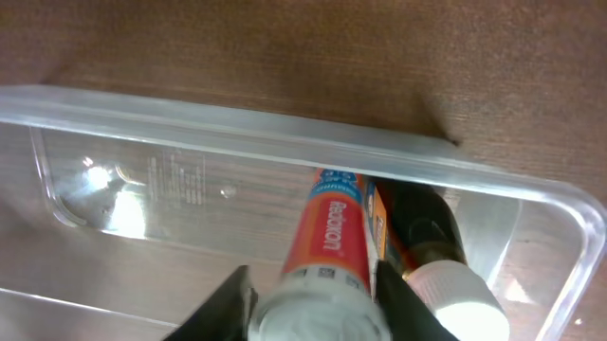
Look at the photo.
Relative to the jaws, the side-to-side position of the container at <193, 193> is 8.0 centimetres left.
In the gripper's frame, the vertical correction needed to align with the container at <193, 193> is 3.9 centimetres down.
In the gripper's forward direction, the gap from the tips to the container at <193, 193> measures 12.5 centimetres.
